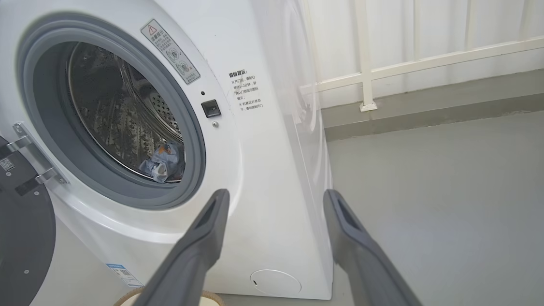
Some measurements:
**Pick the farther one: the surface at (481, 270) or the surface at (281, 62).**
the surface at (481, 270)

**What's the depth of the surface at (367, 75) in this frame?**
35.8in

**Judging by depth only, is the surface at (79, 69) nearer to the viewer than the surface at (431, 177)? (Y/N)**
Y

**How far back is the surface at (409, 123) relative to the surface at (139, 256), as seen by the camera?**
15.5in

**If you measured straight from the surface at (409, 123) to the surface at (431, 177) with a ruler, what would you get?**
11.5in

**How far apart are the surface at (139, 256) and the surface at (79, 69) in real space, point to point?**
16.0in

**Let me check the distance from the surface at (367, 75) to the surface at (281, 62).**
28.8in

